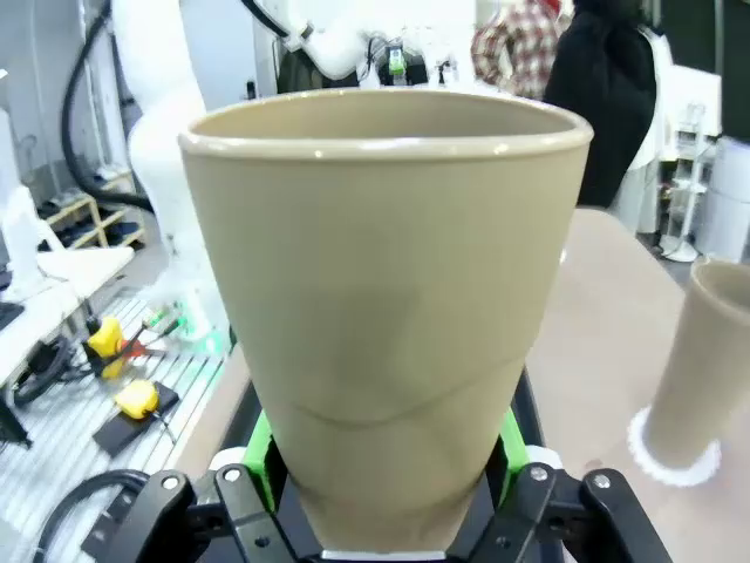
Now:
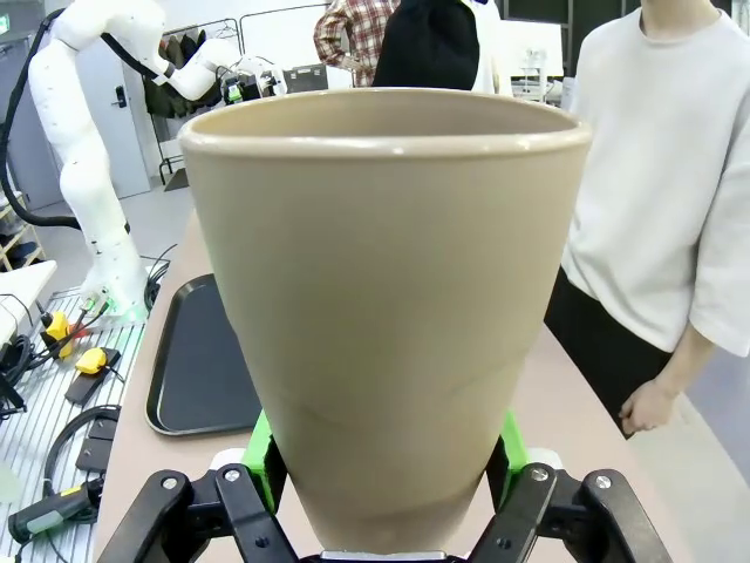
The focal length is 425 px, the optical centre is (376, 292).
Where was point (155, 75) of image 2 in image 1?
[285, 34]
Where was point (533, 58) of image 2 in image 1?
[691, 112]
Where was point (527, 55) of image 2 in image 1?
[686, 109]
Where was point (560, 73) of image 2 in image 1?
[715, 132]
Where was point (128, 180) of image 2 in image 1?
hidden
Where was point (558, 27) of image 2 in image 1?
[718, 79]
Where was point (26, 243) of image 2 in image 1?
[128, 222]
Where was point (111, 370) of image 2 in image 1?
[161, 419]
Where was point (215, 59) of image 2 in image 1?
[370, 28]
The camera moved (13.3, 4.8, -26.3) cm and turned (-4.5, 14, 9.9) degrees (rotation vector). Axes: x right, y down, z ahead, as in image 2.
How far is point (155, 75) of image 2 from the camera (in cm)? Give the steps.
In image 1: (285, 34)
Lens distortion: too large to triangulate
Depth ~ 84.7 cm
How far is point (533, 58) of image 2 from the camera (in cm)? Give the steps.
In image 1: (691, 112)
Lens distortion: too large to triangulate
Depth ~ 261.6 cm
